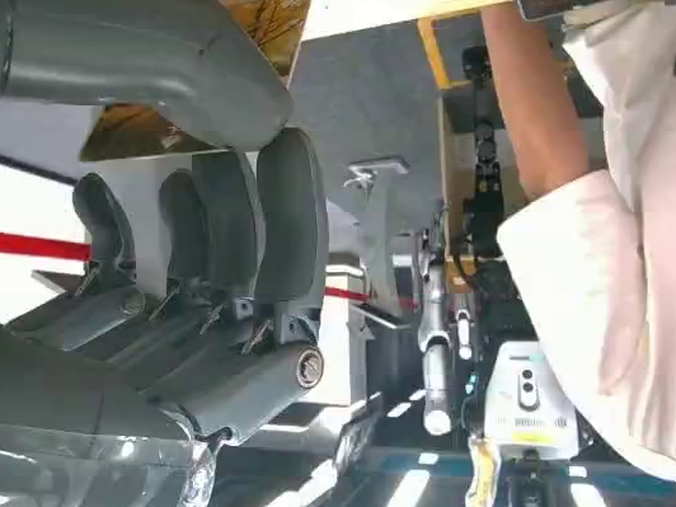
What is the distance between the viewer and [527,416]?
179.1cm

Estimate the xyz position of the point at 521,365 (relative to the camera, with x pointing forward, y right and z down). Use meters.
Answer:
(1.805, 0.575, 0.356)

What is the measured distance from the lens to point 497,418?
181.3 cm

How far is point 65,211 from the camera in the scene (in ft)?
11.401

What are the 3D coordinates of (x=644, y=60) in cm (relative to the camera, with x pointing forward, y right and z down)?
(53.3, 27.9, -17.7)

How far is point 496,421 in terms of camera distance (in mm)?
1812

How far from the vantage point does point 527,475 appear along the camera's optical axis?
6.164 ft

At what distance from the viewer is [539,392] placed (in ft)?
5.878

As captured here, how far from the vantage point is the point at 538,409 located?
1787 millimetres

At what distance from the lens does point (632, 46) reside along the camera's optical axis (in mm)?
535

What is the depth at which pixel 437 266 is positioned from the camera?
2.048 meters
